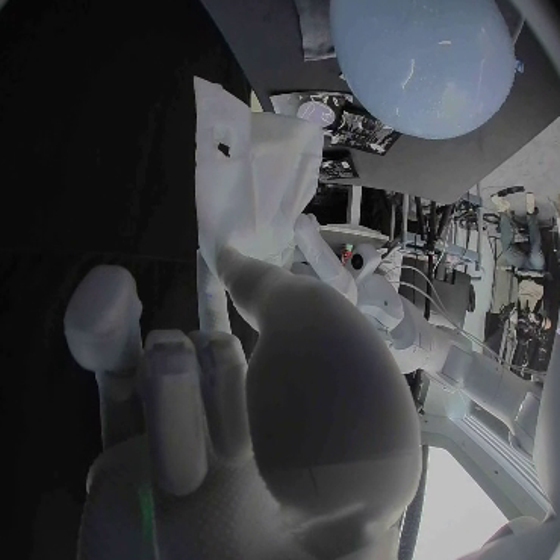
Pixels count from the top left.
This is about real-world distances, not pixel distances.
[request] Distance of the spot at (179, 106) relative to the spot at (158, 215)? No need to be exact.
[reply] 28 centimeters or so.
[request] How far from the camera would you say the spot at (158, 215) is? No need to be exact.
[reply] It's about 48 centimeters away.
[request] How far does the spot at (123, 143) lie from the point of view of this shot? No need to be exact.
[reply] Its depth is about 34 centimeters.
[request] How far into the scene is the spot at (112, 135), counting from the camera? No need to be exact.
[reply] It's roughly 31 centimeters from the lens.
